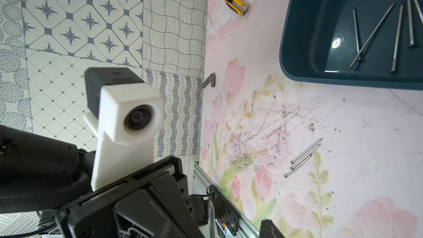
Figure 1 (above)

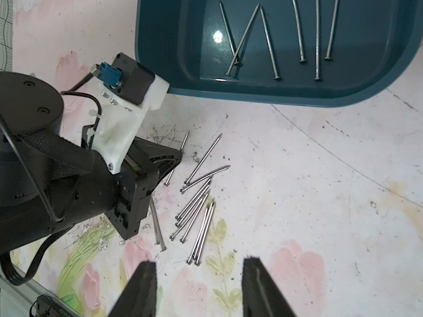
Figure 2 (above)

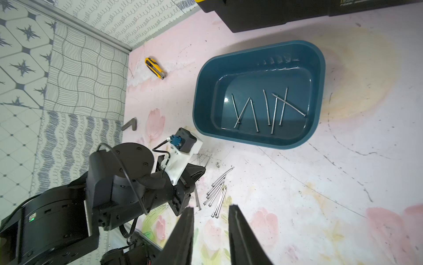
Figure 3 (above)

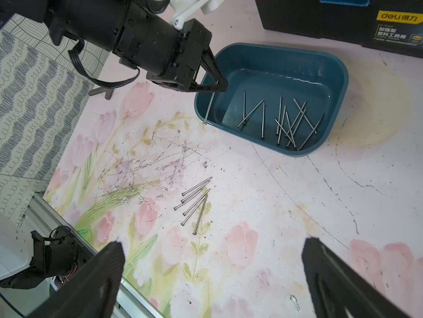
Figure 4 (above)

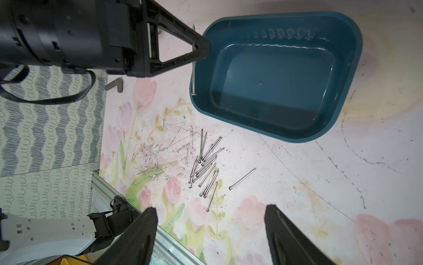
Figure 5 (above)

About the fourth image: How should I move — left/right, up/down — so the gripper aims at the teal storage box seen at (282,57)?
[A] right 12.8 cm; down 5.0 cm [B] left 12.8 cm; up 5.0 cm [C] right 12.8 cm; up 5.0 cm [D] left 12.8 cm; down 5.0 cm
[C] right 12.8 cm; up 5.0 cm

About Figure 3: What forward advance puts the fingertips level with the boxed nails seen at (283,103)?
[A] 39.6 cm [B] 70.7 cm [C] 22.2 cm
[C] 22.2 cm

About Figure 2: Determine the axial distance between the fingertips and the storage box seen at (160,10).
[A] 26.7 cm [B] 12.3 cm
[A] 26.7 cm

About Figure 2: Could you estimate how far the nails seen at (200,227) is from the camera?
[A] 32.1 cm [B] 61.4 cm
[A] 32.1 cm

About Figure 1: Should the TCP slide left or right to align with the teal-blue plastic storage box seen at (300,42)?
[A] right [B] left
[A] right

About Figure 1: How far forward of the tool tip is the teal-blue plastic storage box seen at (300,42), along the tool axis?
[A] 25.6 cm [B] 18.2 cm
[A] 25.6 cm

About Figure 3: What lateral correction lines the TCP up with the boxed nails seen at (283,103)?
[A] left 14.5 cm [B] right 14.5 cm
[B] right 14.5 cm

